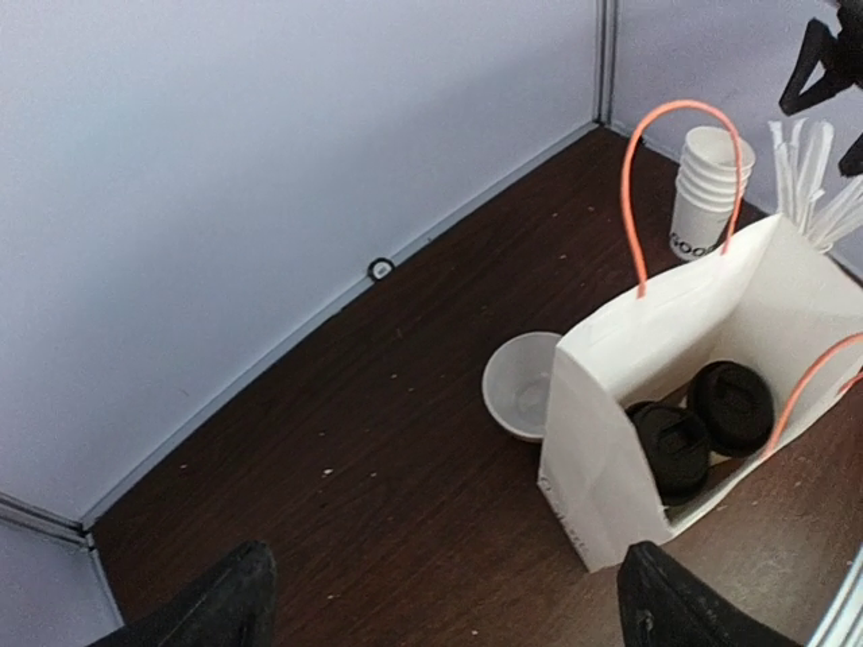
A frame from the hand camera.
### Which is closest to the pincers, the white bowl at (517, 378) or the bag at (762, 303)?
The bag

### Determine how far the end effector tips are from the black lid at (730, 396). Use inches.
Around 13.1in

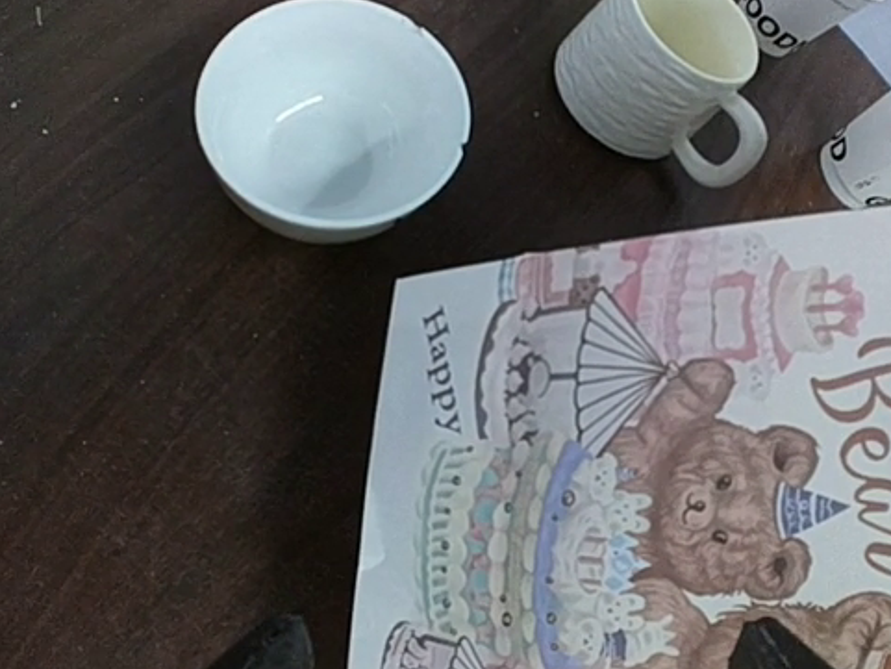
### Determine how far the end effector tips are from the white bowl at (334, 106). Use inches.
Around 10.5in

